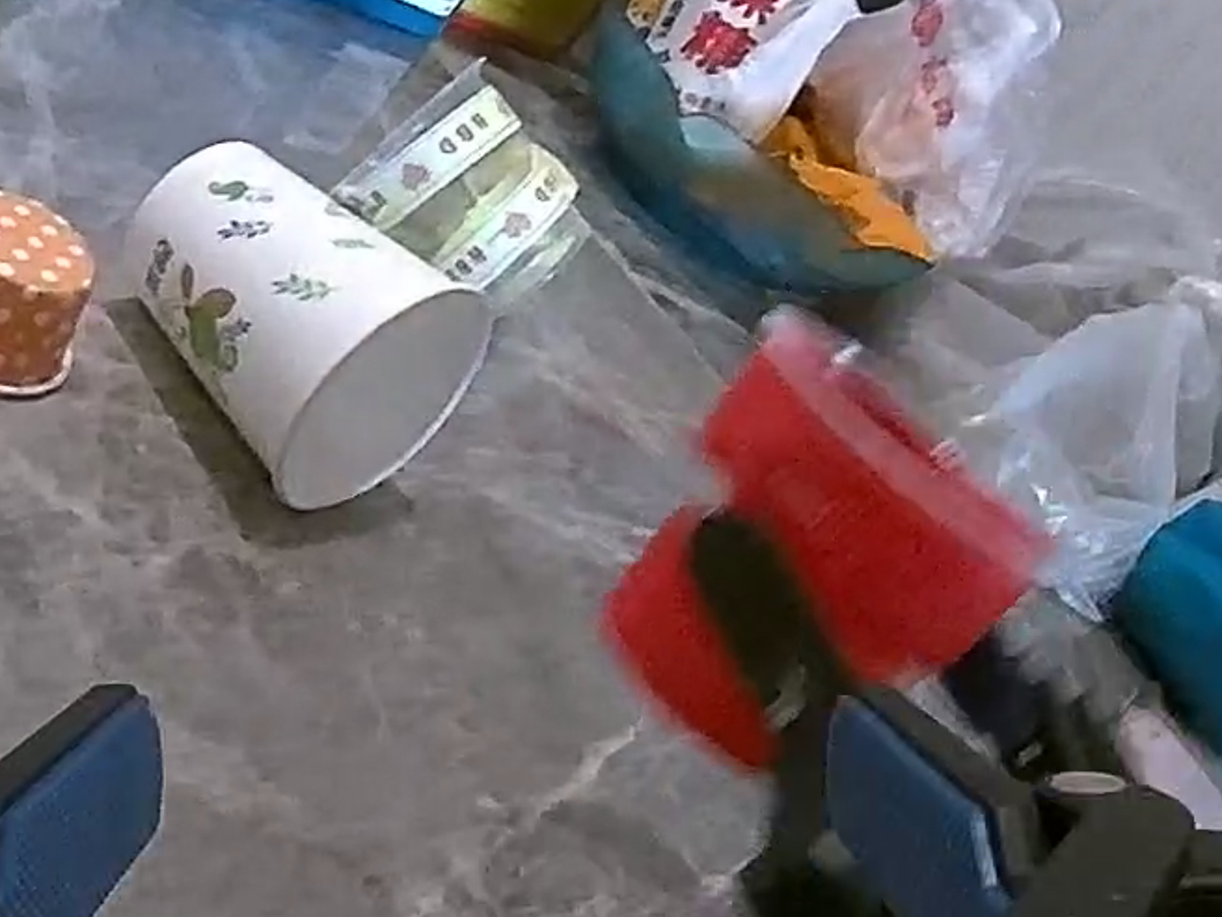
### How much distance separates the camera from the white paper cup located at (x=323, y=336)? Answer in millimetres. No need to be exact. Spell it out.
Three hundred sixteen millimetres

### Estimate the white paper cup located at (x=323, y=336)'s real width, not how big it looks in the image. Answer in millimetres. No need to be exact. Spell it out.
Fifty-seven millimetres

### What length does the white paper cup located at (x=323, y=336) have? Answer in millimetres. No need to be exact. Spell it out.
Ninety-five millimetres

